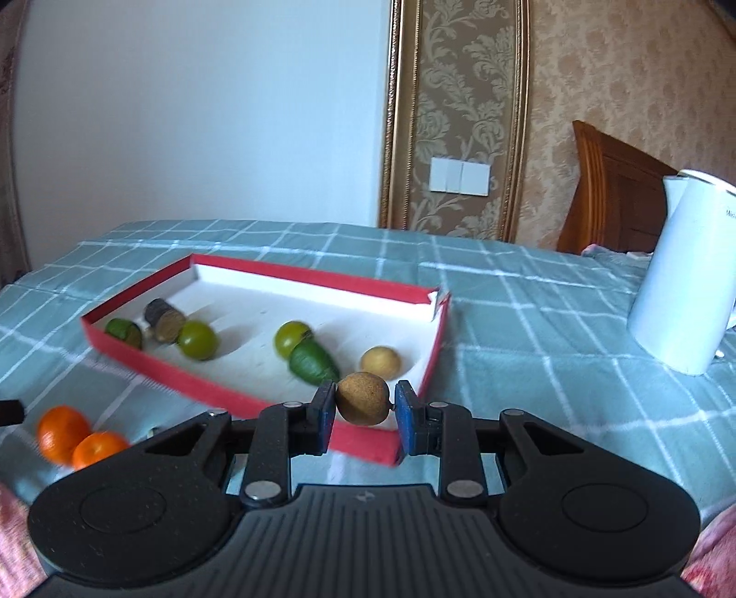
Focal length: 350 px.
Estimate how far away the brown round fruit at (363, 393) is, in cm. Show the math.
True size ≈ 2.1 cm
Endpoints: (363, 372), (363, 425)
Size in pixels = 425 − 372 = 53 px
Distance = focal length × true size / size in pixels = 350 × 2.1 / 53 = 13.9 cm
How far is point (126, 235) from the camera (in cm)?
58.5
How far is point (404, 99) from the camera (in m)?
0.708
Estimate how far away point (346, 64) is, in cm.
72.5
